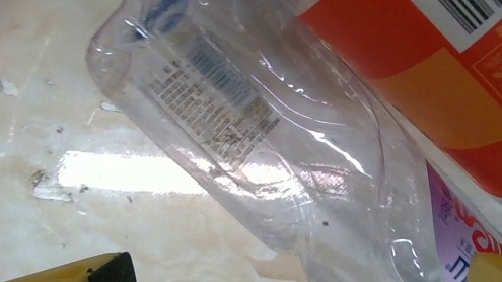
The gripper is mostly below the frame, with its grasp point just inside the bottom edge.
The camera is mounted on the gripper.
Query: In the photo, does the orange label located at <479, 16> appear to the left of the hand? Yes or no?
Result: no
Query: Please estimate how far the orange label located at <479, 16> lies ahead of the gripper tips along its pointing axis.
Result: about 0.8 cm
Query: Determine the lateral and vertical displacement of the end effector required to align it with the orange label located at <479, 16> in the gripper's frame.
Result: 3.4 cm right and 5.8 cm up
